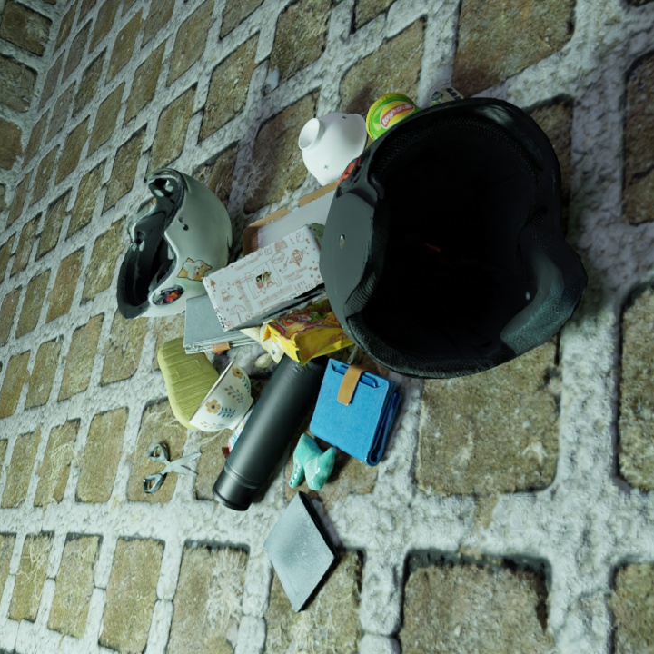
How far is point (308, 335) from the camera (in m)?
1.04
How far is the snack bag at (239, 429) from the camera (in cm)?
121.9
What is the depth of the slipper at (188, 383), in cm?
135.9
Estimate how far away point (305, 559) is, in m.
1.03
